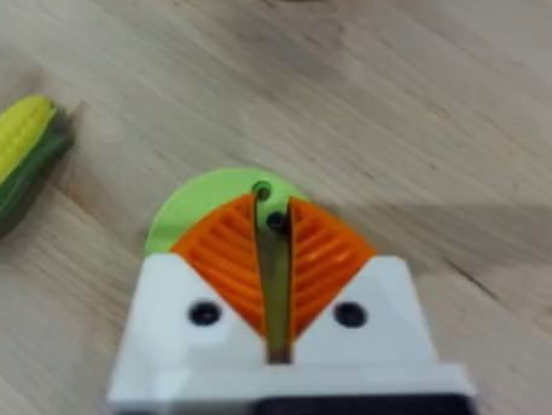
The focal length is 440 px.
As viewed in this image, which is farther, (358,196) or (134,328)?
(358,196)

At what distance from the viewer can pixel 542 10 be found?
232 mm

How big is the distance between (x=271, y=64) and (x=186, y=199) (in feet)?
0.277

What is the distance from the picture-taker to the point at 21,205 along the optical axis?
0.756 ft

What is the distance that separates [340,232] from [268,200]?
0.043 metres

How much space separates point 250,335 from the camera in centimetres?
12.7

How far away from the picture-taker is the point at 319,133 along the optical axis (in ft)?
0.750

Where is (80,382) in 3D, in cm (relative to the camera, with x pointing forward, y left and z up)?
(22.0, 9.8, -8.8)

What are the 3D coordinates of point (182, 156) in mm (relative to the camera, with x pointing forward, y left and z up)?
(230, 49, 27)

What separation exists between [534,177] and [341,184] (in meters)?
0.095

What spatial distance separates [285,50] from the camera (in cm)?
23.4

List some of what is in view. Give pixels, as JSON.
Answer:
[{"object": "ring", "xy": [201, 197]}]

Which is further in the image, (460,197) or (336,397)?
(460,197)

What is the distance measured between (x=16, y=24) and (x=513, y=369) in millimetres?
315

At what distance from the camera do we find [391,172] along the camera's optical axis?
0.225 m

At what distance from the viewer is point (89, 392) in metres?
0.219

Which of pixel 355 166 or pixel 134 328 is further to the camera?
pixel 355 166

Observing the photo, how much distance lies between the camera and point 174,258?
0.161 m
